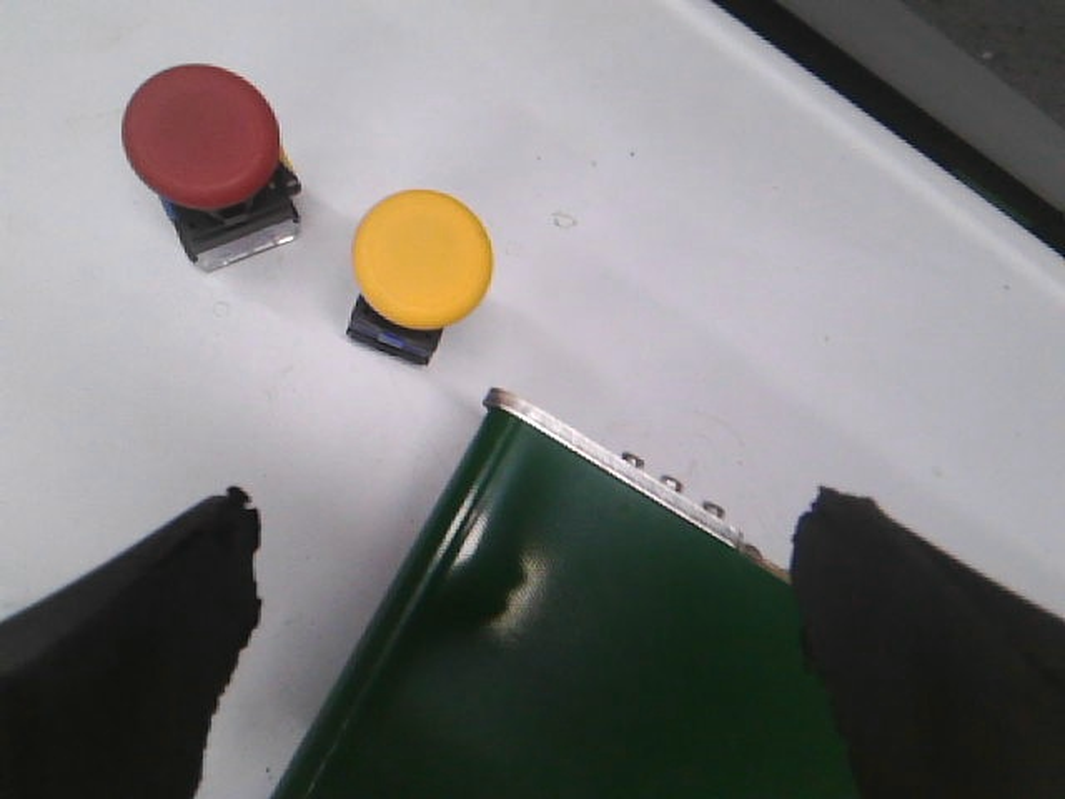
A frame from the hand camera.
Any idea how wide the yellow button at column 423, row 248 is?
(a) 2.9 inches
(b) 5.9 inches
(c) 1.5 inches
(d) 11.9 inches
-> c
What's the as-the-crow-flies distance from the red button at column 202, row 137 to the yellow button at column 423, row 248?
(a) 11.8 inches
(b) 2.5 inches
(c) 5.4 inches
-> b
